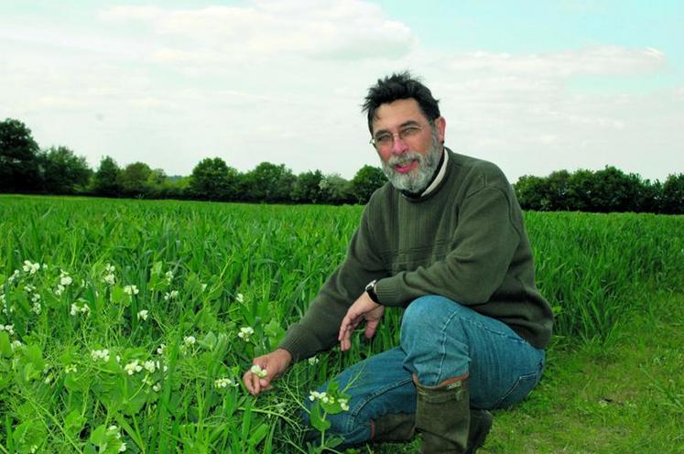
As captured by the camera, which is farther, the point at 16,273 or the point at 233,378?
the point at 16,273

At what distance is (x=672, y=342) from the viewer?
232 inches

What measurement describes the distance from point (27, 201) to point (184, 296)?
11.4m

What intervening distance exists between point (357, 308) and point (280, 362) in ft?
1.30

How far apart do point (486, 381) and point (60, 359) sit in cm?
164

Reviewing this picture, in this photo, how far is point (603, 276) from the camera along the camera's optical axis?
20.4ft

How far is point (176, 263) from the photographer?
3764mm

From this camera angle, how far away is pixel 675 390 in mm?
4500

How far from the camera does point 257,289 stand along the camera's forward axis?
3.39m

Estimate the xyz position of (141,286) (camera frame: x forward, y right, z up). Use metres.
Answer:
(3.27, -1.01, -0.30)

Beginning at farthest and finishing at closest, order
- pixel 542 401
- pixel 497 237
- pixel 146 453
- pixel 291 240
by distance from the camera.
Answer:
pixel 291 240 → pixel 542 401 → pixel 497 237 → pixel 146 453

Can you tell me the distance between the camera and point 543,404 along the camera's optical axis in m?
4.22

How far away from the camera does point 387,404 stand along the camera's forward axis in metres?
2.94

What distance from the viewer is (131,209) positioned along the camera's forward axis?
10.4 m

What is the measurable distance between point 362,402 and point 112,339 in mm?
1115

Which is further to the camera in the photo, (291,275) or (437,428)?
(291,275)

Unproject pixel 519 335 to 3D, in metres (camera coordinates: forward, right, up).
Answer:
(2.82, 0.77, -0.47)

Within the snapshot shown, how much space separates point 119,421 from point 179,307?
110 cm

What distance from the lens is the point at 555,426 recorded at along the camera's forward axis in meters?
3.97

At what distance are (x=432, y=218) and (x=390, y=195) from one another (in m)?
0.29

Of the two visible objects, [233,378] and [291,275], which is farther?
[291,275]

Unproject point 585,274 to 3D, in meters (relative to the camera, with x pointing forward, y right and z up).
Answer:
(5.93, 2.21, -0.43)

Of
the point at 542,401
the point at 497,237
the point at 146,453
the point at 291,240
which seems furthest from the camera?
the point at 291,240
